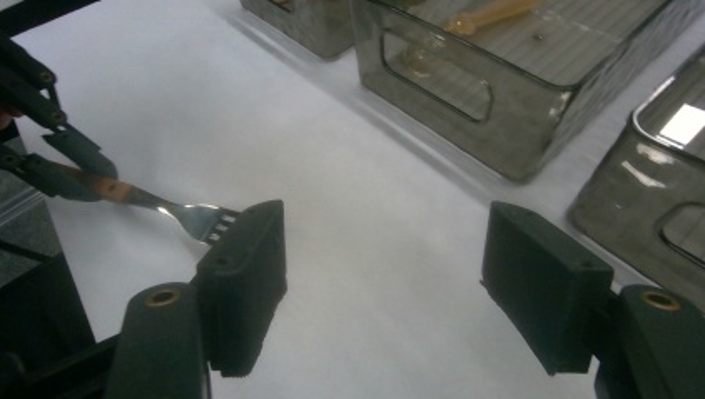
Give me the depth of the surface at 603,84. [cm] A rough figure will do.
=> 19
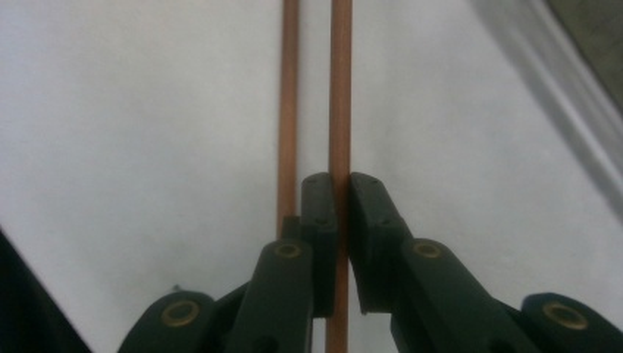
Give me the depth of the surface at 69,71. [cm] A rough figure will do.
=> 13
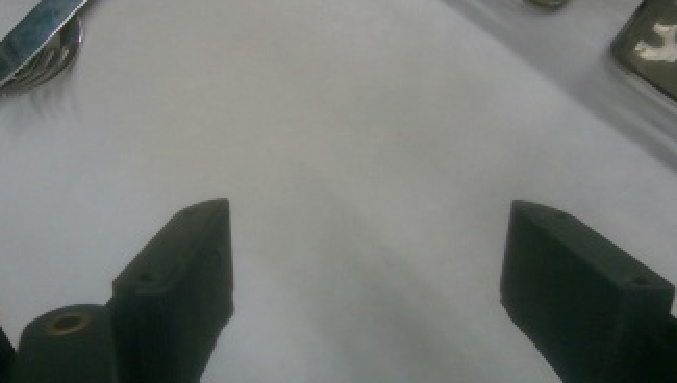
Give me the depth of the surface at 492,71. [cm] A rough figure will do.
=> 19
